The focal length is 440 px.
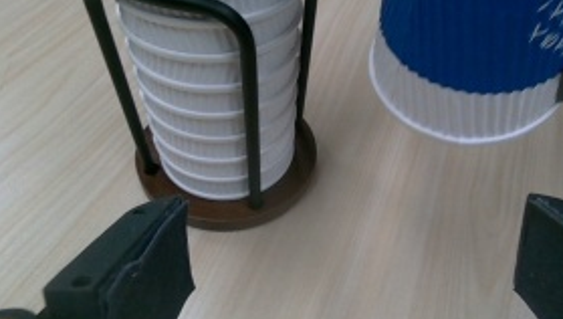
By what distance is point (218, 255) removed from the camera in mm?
232

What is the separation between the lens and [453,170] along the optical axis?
0.924ft

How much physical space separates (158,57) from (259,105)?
46 mm

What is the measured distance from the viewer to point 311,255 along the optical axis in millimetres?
234

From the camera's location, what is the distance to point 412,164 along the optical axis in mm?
283

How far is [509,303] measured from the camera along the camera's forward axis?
219 millimetres

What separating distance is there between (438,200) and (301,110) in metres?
0.10

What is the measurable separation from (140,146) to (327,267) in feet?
0.39

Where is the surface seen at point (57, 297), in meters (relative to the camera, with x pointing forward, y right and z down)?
(0.066, -0.033, 0.021)

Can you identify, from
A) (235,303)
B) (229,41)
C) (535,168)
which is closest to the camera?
(229,41)

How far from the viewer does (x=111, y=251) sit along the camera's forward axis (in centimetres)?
7.7

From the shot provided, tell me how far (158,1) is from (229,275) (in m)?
0.13

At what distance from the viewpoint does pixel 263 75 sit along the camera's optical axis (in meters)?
0.19

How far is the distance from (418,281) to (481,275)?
0.120 feet

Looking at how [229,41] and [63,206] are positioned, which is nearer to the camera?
[229,41]

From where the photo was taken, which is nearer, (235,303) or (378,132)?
(235,303)

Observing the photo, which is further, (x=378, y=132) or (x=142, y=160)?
(x=378, y=132)

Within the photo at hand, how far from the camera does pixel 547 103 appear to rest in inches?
5.42

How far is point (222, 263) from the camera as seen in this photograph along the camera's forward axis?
22.9cm

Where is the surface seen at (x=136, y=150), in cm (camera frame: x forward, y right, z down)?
(26.5, -8.5, -0.5)

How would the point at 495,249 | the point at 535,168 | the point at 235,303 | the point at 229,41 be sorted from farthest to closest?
the point at 535,168
the point at 495,249
the point at 235,303
the point at 229,41

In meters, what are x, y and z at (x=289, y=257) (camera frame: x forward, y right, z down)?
(0.233, 0.004, 0.053)

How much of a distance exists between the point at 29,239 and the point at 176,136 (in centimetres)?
10.0
